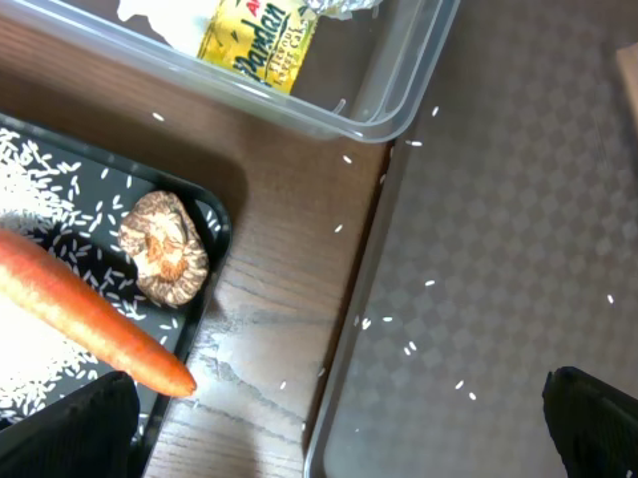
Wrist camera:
Q1. How far forward along the approach axis does the carrot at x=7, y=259 sit relative to the gripper's fingertips?
A1. 11.1 centimetres.

Q2. My fingers vs the carrot: how far apart, left to right?
A2. 16.2 centimetres left.

